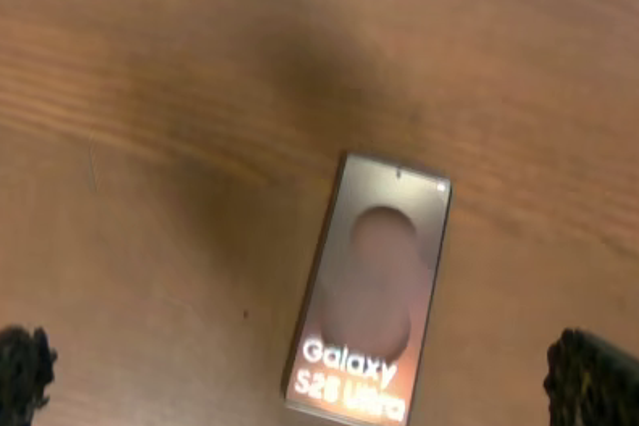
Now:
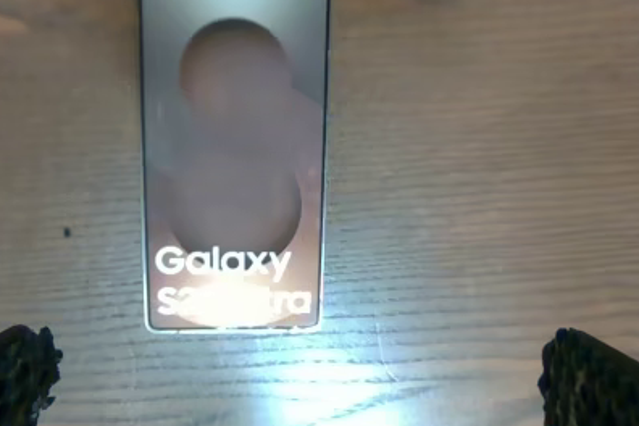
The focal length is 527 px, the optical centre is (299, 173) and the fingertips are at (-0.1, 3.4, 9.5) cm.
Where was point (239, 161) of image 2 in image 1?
[373, 295]
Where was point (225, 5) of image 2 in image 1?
[386, 198]
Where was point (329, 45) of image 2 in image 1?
[444, 237]
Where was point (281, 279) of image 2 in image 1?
[386, 388]
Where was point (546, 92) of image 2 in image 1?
[574, 306]
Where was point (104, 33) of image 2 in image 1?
[310, 196]
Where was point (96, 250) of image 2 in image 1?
[261, 334]
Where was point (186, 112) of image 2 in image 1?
[349, 254]
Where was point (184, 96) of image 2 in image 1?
[351, 244]
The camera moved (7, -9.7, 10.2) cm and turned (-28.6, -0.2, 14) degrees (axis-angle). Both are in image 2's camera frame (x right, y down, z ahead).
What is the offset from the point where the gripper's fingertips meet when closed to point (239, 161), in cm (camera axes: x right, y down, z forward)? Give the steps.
Match in image 1: (373, 295)
Lens distortion: small
Corrected for the turn = (373, 295) rotated by (28.6, 0.2, -14) degrees = (371, 6)
Parallax in y = 6 − 161 = -155 px
Pixels from centre = 6 − 173 = -167 px
Depth = (focal length × move down − pixels from centre × move ahead) ÷ parallax = (527 × (-9.7) − (-167) × 10.2) ÷ (-155) = (-5111.9 − (-1703.4)) ÷ (-155) = -3408.5 ÷ (-155) = 22.0 cm
Right of the camera = (x − centre x) × depth ÷ focal length = (239 − 299) × 22.0 ÷ 527 = -2.5 cm
Down from the camera = (y − centre y) × depth ÷ focal length = (161 − 173) × 22.0 ÷ 527 = -0.5 cm
From the fingertips = (right, down, depth) − fingertips = (-2.5, -0.5, 22.0) − (-0.1, 3.4, 9.5) = (-2.4, -3.9, 12.5) cm
If I closed now, would that point be between the fingertips? no
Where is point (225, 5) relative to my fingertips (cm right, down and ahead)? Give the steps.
Match in image 1: (386, 198)
Lens distortion: small
Corrected for the turn = (386, 198) rotated by (28.6, 0.2, -14) degrees = (367, -106)
Parallax in x = 367 − 225 = 142 px
Pixels from centre = 367 − 299 = 68 px
Depth = (focal length × move right − pixels from centre × move ahead) ÷ parallax = (527 × 7 − 68 × 10.2) ÷ 142 = (3689 − 693.6) ÷ 142 = 2995.4 ÷ 142 = 21.1 cm
Right of the camera = (x − centre x) × depth ÷ focal length = (225 − 299) × 21.1 ÷ 527 = -3.0 cm
Down from the camera = (y − centre y) × depth ÷ focal length = (5 − 173) × 21.1 ÷ 527 = -6.7 cm
From the fingertips = (right, down, depth) − fingertips = (-3.0, -6.7, 21.1) − (-0.1, 3.4, 9.5) = (-2.9, -10.1, 11.6) cm
If I closed now, would that point be between the fingertips? no
